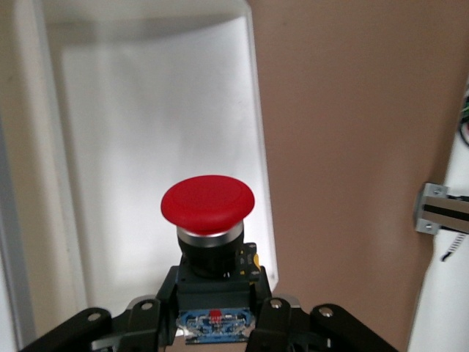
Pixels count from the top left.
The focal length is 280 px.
the red button at column 206, row 204 breadth: 4 cm
